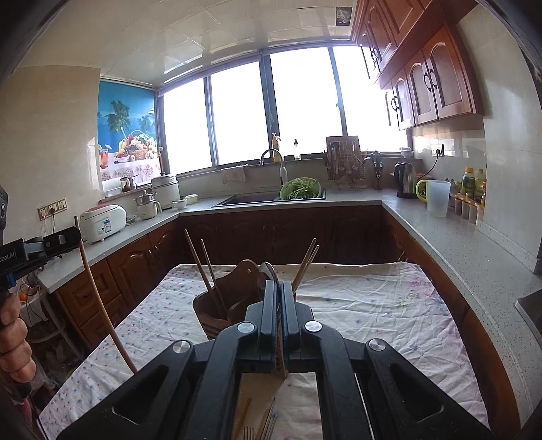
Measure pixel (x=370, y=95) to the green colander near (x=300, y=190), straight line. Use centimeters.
About 120.3 centimeters.
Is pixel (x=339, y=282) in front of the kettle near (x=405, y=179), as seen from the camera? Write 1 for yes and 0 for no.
1
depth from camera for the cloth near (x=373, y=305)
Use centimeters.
41.4 centimeters from the camera.
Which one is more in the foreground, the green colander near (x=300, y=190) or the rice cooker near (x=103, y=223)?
The closer one is the rice cooker.
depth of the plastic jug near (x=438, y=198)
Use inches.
Its depth is about 28.8 inches.
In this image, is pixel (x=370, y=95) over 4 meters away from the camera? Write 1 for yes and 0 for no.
0
